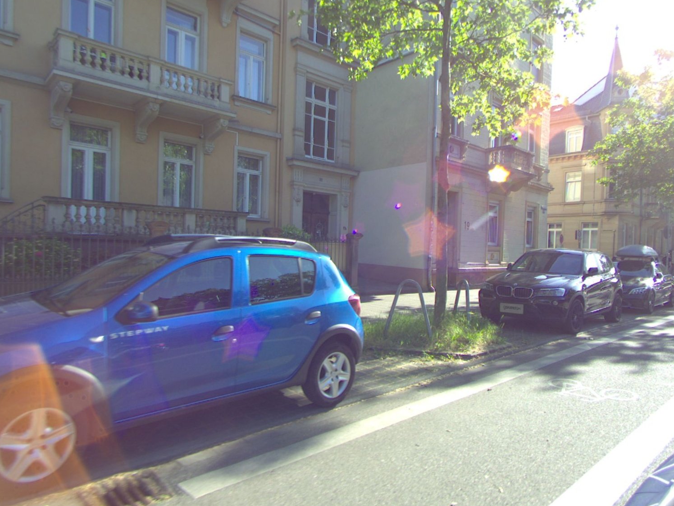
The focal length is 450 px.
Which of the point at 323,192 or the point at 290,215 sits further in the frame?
the point at 323,192

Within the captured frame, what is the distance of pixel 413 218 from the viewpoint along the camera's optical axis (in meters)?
16.1

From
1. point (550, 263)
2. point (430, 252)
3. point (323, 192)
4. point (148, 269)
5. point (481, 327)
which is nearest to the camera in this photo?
point (148, 269)

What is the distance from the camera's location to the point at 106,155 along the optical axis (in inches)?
477

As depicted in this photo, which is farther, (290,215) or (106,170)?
(290,215)

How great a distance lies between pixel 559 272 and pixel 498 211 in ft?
34.1

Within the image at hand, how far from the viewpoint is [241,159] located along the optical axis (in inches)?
617

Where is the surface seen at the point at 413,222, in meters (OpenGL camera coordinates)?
(2.69, 1.04, -16.11)

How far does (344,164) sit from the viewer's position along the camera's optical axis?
17702 millimetres

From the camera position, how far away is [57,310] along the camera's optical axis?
113 inches

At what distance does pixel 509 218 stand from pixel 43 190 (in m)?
17.3

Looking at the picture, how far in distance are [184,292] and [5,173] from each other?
8.96m

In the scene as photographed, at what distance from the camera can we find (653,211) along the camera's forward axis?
35146 millimetres

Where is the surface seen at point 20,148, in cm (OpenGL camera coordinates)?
(-779, 249, -1050)

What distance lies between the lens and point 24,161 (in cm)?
1059

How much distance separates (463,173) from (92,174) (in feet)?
41.6

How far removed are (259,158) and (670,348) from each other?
41.0 feet

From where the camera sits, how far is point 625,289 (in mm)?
11366

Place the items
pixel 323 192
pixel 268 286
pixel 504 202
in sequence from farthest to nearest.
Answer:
pixel 504 202 → pixel 323 192 → pixel 268 286

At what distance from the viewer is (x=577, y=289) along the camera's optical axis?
9.05 m

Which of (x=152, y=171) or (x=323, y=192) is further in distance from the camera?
(x=323, y=192)

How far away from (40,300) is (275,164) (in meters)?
13.2

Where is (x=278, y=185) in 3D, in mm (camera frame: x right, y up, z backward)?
(-2113, 2333, -15925)
